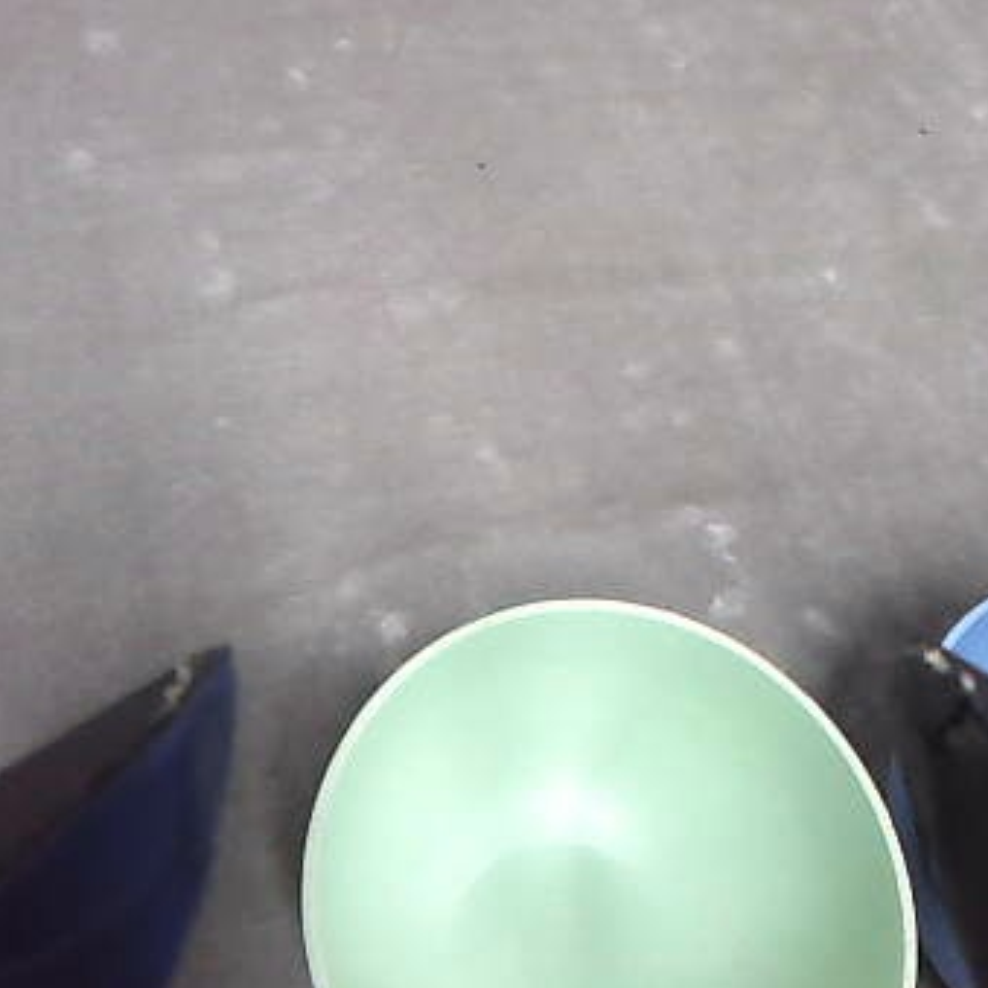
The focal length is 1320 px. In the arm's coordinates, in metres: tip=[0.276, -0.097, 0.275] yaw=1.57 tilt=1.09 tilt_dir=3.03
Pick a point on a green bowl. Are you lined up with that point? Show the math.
Green bowl: pixel (610, 875)
Spot straight below the gripper: below the image
Error right in the image ≈ 0.063 m
Error up in the image ≈ 0.086 m
Image right, in the arm's axes = (cos(yaw), sin(yaw)) = (cos(1.57), sin(1.57)) = (0.001, 1.000)
Image up, in the arm's axes = (-sin(yaw), cos(yaw)) = (-1.000, 0.001)
Move = error right × image right + error up × image up = 0.063 × (0.001, 1.000) + 0.086 × (-1.000, 0.001) = (-0.086, 0.063) m
Goal = tip + move = (0.276, -0.097) + (-0.086, 0.063) = (0.190, -0.034) m
Length of the move = √((-0.086)² + 0.063²) = 0.107 m
Lined up (within 0.02 m)? 0.107 ≥ 0.02, so no
